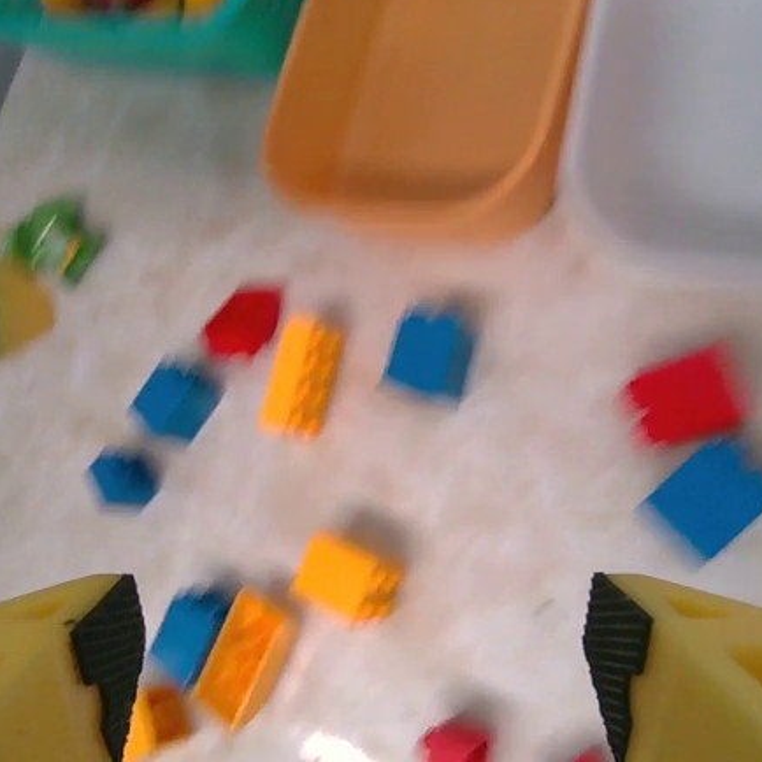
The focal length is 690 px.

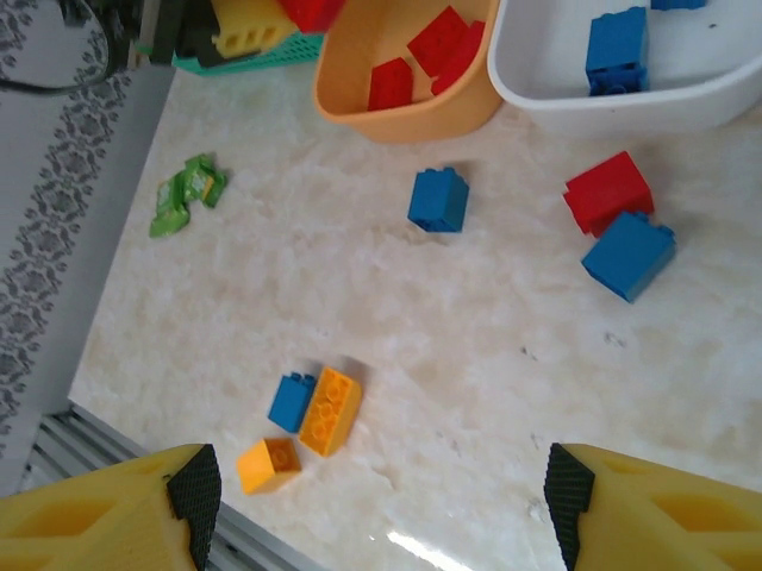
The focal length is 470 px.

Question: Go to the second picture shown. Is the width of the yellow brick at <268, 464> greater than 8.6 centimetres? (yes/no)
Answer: No

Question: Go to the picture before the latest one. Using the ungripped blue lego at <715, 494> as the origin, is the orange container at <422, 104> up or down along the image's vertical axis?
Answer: up

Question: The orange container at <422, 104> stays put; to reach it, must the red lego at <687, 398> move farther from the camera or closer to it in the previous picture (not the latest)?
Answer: farther

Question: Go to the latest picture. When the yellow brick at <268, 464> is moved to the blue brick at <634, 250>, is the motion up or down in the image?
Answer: up

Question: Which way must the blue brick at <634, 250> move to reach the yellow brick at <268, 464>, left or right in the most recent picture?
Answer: left

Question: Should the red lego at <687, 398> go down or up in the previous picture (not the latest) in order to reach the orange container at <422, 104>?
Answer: up

